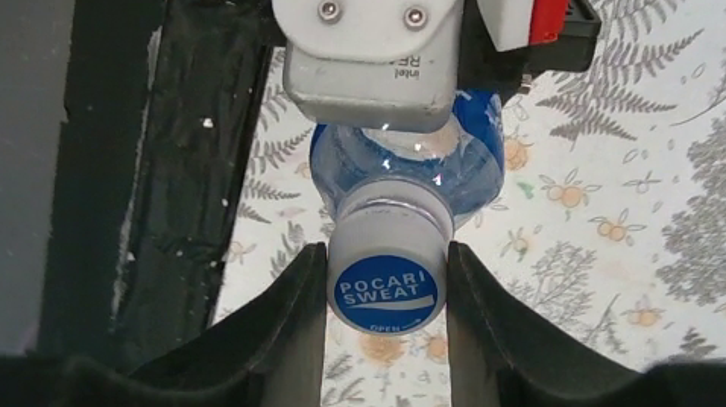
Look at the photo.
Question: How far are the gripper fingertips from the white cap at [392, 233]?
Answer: 13mm

